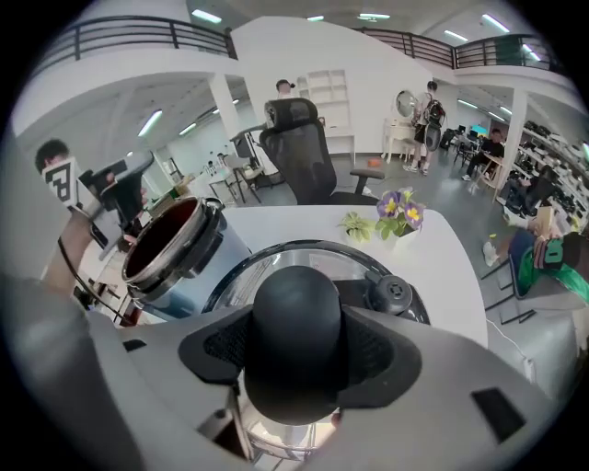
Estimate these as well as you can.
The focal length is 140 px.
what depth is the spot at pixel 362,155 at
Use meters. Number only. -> 2.93
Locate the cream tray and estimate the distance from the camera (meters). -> Cream tray not visible
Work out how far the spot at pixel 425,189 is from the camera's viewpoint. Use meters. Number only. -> 1.75
